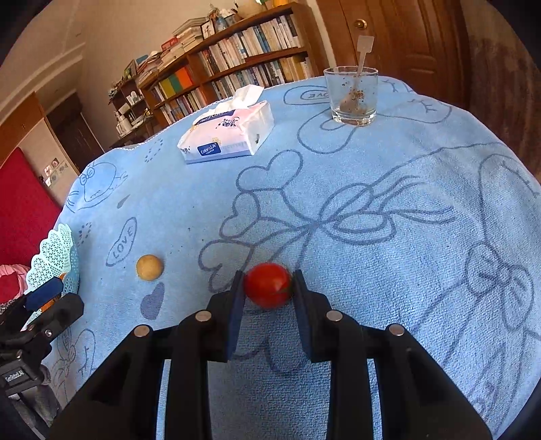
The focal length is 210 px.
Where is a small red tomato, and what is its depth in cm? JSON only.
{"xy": [268, 285], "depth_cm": 10.5}
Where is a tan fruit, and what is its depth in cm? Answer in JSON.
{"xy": [149, 266], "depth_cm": 16.6}
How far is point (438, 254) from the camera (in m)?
0.105
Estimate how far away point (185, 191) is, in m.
0.254
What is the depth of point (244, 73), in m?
1.054
